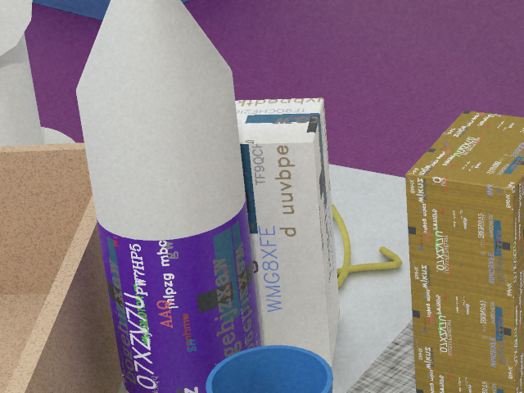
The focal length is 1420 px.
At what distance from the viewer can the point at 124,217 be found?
0.795 metres

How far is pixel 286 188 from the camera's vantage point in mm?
885

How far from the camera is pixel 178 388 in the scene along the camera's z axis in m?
0.840

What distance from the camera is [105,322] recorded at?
2.987ft

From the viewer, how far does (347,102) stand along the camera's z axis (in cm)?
311.8

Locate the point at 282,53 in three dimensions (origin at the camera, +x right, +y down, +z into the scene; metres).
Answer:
(0.048, -0.343, 3.417)

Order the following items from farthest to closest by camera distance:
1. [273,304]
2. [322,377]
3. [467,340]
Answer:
[273,304] > [467,340] > [322,377]

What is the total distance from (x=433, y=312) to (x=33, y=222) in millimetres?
326

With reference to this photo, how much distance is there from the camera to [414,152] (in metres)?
2.864

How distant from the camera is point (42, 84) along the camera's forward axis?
11.080ft

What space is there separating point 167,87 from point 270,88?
2.476 metres

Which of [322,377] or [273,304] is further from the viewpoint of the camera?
[273,304]

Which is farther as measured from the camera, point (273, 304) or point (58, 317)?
point (273, 304)

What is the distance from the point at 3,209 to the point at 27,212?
0.057 ft

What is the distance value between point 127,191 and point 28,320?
0.901 ft

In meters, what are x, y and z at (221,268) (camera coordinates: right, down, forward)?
(-0.023, 0.041, 0.814)

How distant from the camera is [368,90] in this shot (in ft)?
10.397

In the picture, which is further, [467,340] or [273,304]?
[273,304]

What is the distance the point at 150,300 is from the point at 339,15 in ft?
9.396

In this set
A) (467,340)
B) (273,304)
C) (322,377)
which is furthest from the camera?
(273,304)

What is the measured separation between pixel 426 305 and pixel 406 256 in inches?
8.39

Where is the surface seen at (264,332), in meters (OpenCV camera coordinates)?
(0.002, 0.090, 0.937)

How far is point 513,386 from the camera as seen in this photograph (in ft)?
2.783
